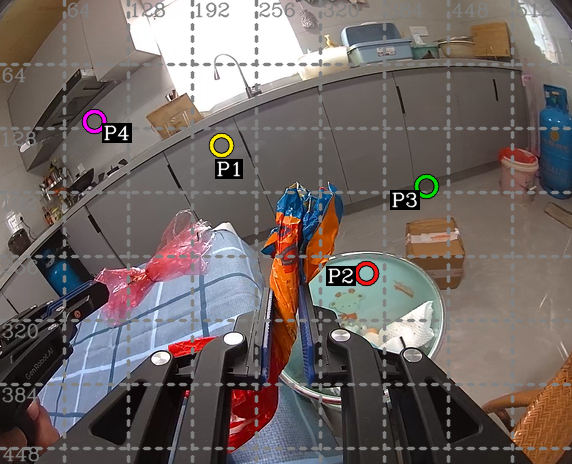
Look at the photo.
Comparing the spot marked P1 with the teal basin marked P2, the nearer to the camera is the teal basin marked P2.
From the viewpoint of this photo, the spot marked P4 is 141.5 cm away.
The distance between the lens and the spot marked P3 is 123.1 cm.
